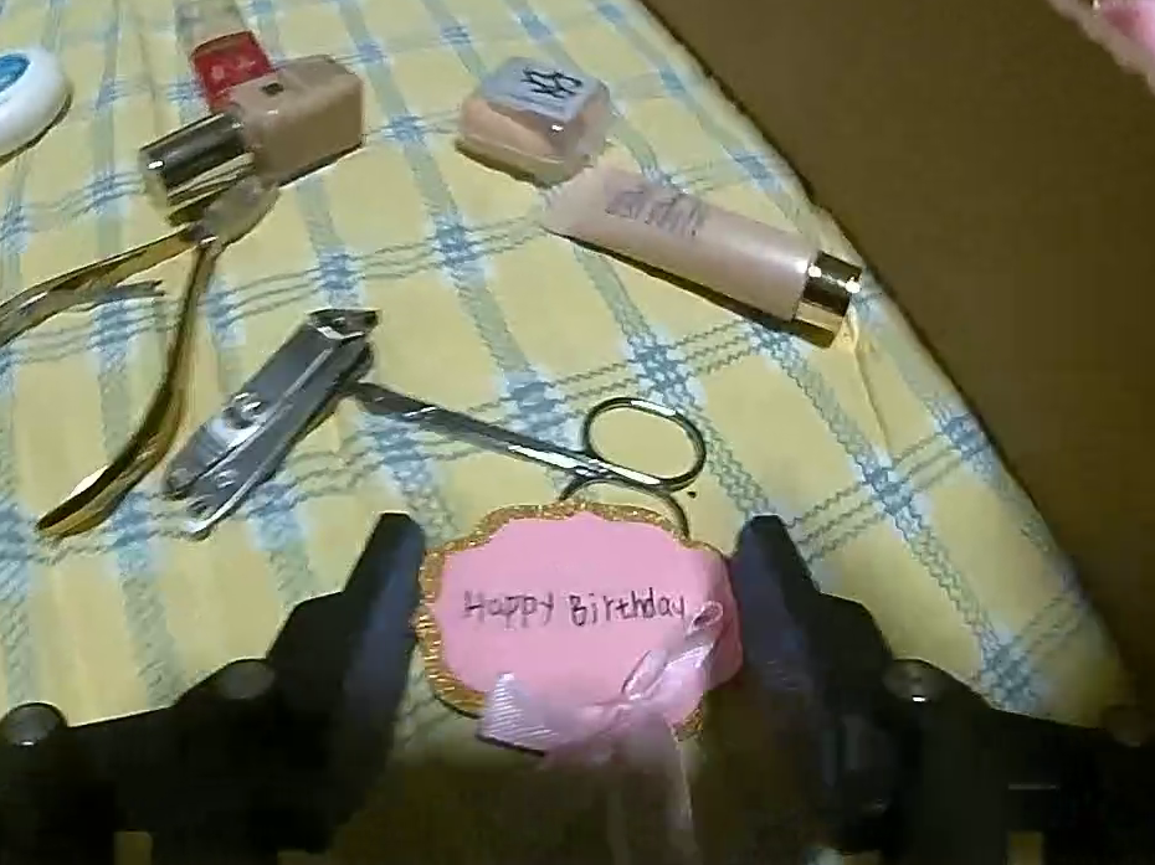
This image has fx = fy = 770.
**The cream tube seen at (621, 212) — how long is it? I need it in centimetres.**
7.4 centimetres

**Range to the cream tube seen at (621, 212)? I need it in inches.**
6.9 inches

